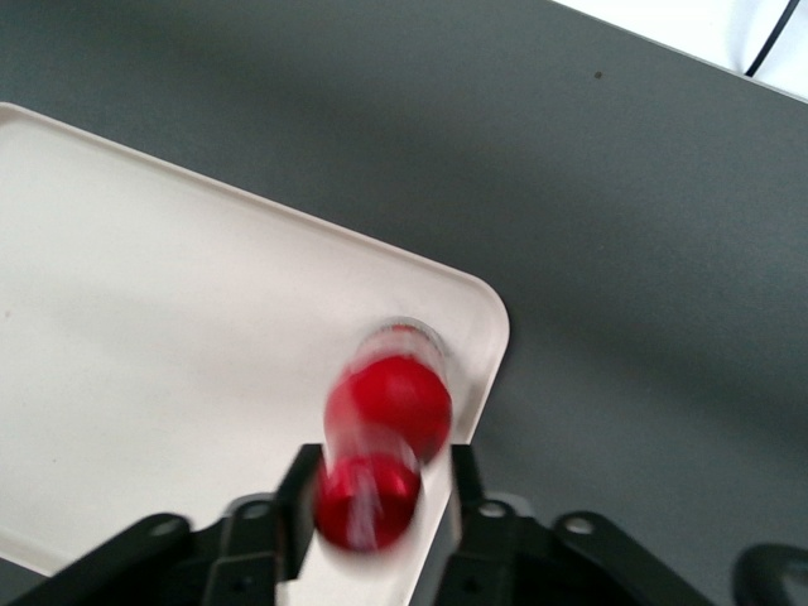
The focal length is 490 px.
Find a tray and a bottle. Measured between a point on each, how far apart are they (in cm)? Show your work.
Tray: at (183, 314), depth ≈ 30.7 cm
Bottle: at (388, 404), depth ≈ 18.3 cm
Difference across the image ≈ 13.9 cm
Depth difference = 30.7 - 18.3 = 12.4 cm
Distance = sqrt(difference across the image^2 + depth difference^2) = sqrt(13.9^2 + 12.4^2) = 18.6 cm
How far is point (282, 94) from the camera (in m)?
0.312
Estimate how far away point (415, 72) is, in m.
0.311
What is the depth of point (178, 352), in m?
0.306
